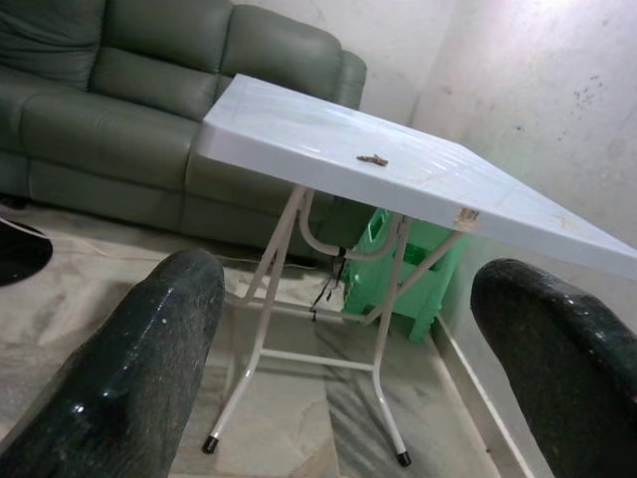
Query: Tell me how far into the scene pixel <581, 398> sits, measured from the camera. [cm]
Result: 6.6 centimetres
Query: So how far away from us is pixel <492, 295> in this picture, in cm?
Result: 9.6 centimetres
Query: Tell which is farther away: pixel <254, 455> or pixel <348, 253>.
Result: pixel <348, 253>
